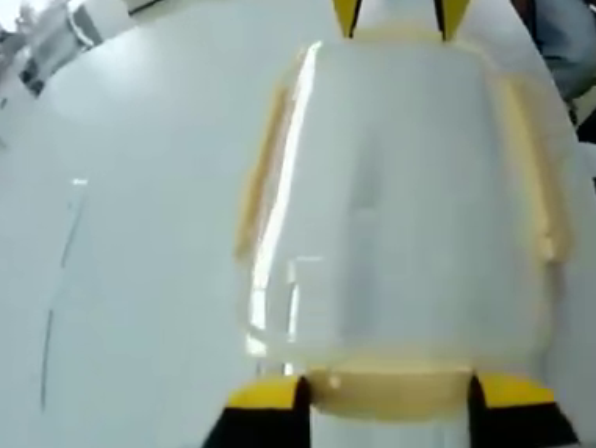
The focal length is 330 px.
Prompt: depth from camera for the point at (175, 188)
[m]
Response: ~0.32 m.

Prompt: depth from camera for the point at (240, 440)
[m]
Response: ~0.07 m.

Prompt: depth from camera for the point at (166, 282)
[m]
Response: ~0.28 m.

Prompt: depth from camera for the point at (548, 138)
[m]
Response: ~0.23 m.

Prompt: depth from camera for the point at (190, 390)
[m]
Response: ~0.23 m.

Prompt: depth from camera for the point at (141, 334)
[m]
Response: ~0.26 m.

